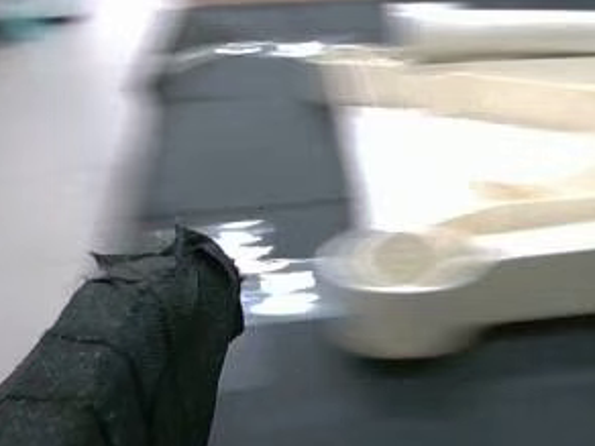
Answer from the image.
Prompt: I want to know how far the surface at x=131, y=296 is from the camera.
Response: approx. 85mm

Prompt: I want to know how far the corner socket @ x=392, y=271 is from the camera.
Response: approx. 360mm

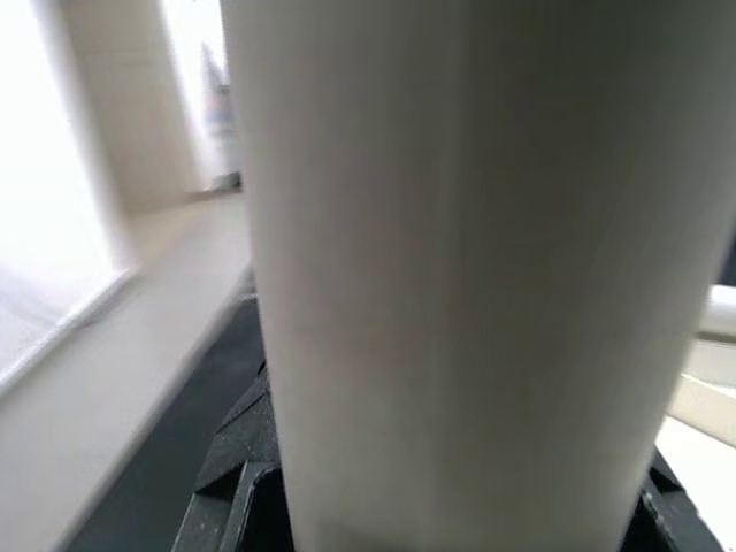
Prompt: I want to know how far the surface at x=335, y=401 is from the camera.
Response: approx. 53mm

Prompt: I want to know how far the leg @ x=460, y=253 is from the camera.
Response: approx. 43mm

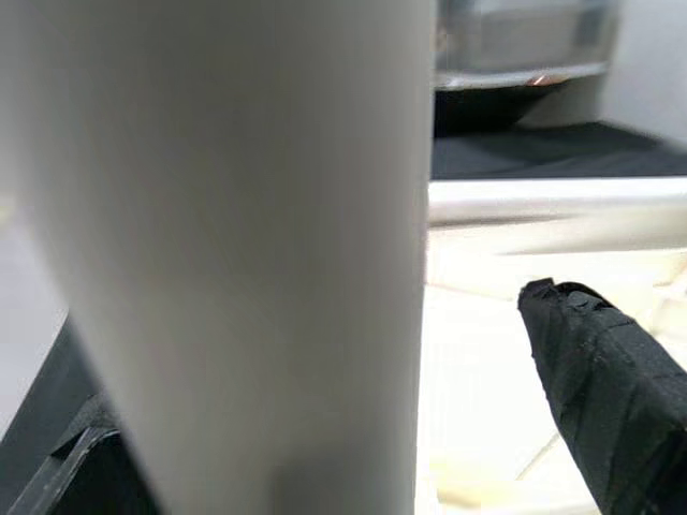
Prompt: I want to know how far the surface at x=620, y=371 is from the camera.
Response: approx. 67mm

Prompt: I want to know how far the surface at x=646, y=174 is from the camera.
Response: approx. 577mm

